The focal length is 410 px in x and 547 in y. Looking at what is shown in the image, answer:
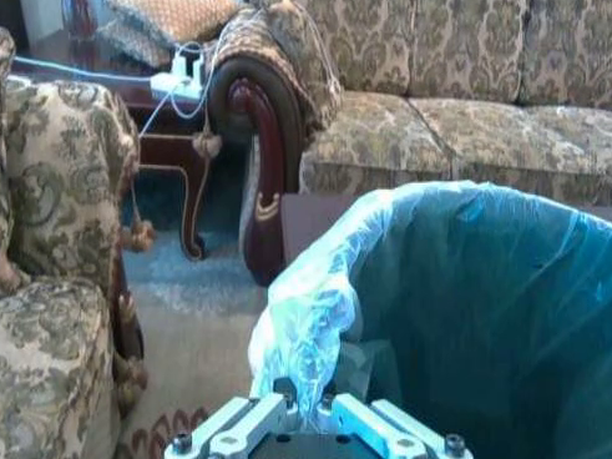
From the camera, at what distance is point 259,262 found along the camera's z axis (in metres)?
1.541

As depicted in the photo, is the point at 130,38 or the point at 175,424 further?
the point at 130,38

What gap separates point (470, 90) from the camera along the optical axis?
6.445 feet

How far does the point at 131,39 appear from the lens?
166.9cm

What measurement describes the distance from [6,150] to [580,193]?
174.3 cm

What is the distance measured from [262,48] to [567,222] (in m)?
1.232

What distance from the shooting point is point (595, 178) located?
4.898 ft

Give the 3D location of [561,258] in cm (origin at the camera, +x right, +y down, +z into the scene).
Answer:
(14.3, 1.3, 23.5)

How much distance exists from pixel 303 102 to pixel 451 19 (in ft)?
2.951

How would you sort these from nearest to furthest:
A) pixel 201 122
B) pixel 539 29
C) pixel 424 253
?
pixel 424 253, pixel 201 122, pixel 539 29

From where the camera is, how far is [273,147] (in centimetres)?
140.1

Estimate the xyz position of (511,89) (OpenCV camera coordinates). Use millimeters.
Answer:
(970, -495, 1988)

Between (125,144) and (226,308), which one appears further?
(226,308)

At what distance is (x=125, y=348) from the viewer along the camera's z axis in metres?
1.031

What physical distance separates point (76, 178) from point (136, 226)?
30.5cm

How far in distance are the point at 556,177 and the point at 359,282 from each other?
5.013 feet

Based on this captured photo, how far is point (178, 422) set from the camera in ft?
3.741

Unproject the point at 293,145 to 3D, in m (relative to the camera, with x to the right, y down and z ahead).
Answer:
(-0.045, -0.219, 1.421)

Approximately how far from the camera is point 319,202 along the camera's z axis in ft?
3.304

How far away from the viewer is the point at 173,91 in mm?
1445

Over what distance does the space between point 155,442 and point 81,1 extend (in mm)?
1555

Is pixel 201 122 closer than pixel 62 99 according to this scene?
No

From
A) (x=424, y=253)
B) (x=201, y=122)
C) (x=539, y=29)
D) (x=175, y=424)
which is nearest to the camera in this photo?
(x=424, y=253)
